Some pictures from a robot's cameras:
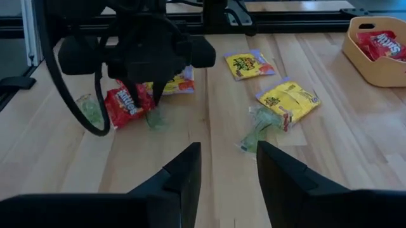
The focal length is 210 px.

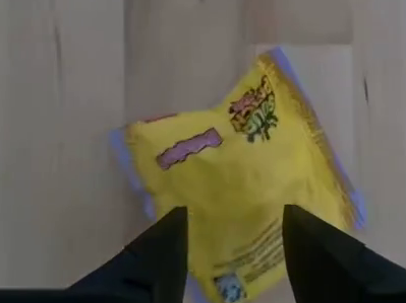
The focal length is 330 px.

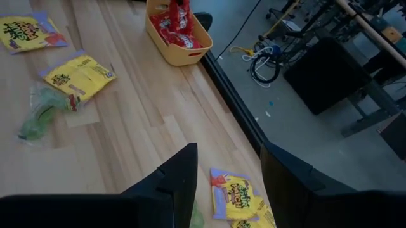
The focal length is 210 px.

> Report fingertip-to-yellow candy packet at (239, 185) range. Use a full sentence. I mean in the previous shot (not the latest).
The gap from the gripper tips to the yellow candy packet at (239, 185) is around 1.2 centimeters.
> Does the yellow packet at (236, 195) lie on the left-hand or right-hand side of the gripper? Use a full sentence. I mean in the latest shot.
Horizontally, the yellow packet at (236, 195) is offset from the gripper to the right.
